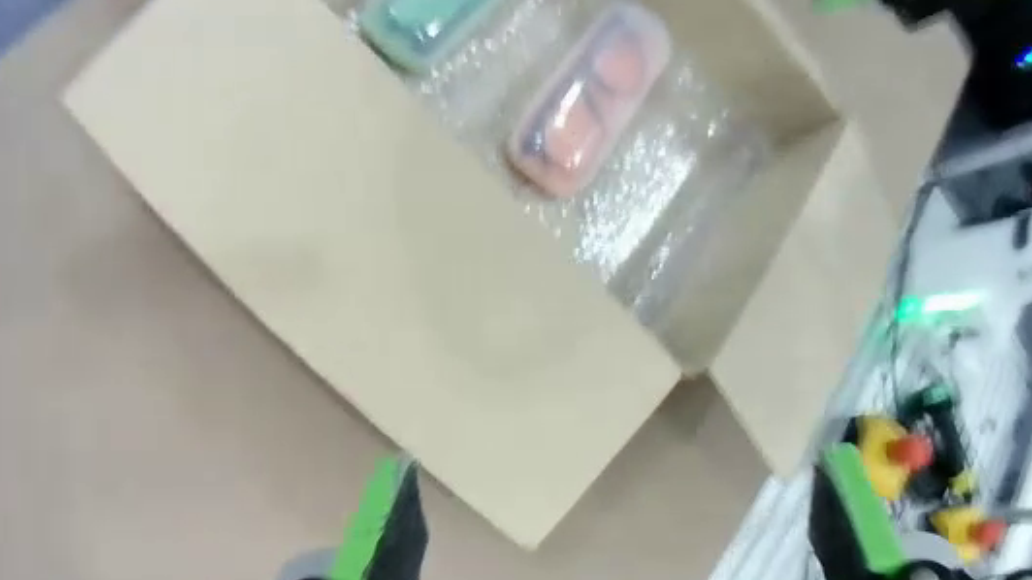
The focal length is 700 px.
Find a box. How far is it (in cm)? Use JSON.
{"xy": [255, 123], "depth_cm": 30.2}
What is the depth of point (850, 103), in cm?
67.4
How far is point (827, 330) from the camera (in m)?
0.470
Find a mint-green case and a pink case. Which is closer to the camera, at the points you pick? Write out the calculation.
Mint-green case: at (427, 6), depth ~ 42.0 cm
Pink case: at (565, 136), depth ~ 47.7 cm
Depths: 42.0 < 47.7
Closer: mint-green case
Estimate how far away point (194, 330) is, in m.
0.345
